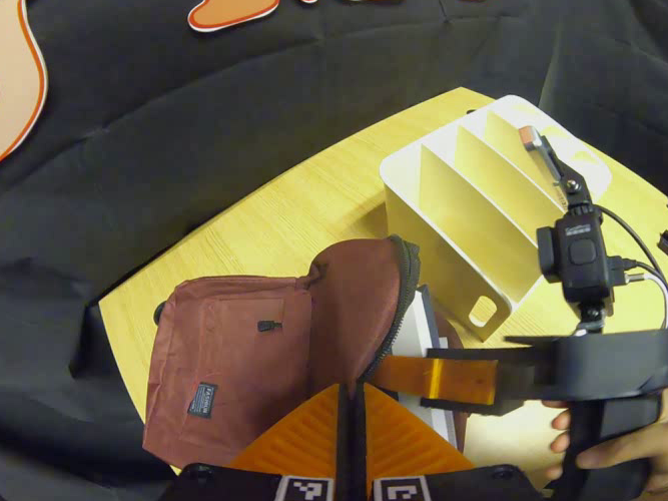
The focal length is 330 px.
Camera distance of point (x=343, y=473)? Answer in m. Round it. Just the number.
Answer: 0.08
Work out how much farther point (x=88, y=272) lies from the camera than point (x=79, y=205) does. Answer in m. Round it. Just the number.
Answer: 0.09
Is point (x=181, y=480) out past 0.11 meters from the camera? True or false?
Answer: false
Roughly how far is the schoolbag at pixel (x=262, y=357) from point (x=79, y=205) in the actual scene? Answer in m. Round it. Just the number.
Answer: 0.36
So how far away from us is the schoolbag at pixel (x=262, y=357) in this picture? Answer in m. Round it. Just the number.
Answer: 0.35
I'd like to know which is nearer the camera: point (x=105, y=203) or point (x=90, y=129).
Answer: point (x=90, y=129)
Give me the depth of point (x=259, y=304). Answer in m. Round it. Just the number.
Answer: 0.39
